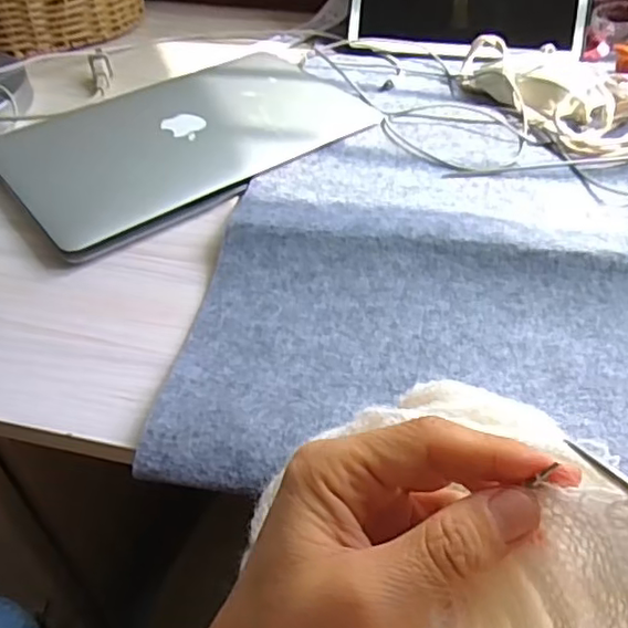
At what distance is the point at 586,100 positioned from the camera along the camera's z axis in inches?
22.44

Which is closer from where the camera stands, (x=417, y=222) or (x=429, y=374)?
(x=429, y=374)

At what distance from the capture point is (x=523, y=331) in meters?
0.414

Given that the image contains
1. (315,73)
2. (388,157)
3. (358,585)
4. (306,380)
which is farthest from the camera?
(315,73)

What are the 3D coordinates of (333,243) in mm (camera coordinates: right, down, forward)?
(13, -49, 459)

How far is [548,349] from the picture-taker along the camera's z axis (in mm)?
403

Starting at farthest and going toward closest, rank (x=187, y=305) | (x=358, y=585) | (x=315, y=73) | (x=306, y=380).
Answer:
(x=315, y=73)
(x=187, y=305)
(x=306, y=380)
(x=358, y=585)

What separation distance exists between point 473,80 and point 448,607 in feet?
1.806

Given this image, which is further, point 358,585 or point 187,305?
point 187,305

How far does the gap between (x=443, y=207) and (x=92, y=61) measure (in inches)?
16.05

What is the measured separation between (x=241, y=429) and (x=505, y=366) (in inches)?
6.37

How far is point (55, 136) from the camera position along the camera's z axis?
562mm

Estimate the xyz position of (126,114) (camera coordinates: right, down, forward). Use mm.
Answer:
(-166, -177, 587)

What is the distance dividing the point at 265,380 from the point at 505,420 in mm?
147

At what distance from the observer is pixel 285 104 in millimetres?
594

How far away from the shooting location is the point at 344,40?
0.707 meters

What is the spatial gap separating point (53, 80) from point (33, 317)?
355 mm

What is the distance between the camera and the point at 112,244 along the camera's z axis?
48.5cm

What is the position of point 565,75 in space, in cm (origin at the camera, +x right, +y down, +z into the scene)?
(22.3, -21.1, 58.7)

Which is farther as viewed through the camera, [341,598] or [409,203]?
[409,203]

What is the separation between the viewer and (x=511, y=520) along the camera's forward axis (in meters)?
0.180

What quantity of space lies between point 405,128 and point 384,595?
0.479 m

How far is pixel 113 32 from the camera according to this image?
75.6cm
